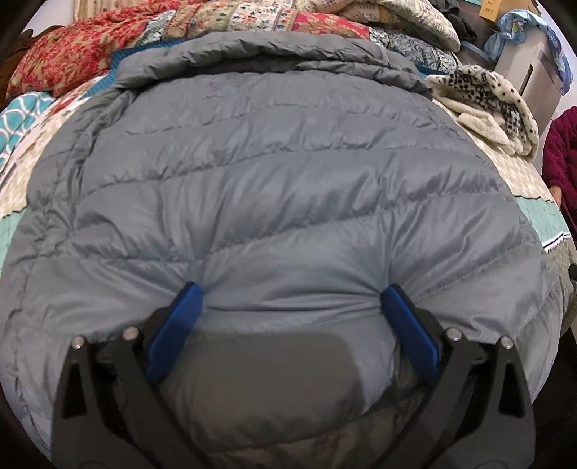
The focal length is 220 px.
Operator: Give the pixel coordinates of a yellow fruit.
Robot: Not in frame
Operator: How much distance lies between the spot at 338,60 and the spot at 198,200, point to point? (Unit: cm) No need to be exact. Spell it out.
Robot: Twenty-seven centimetres
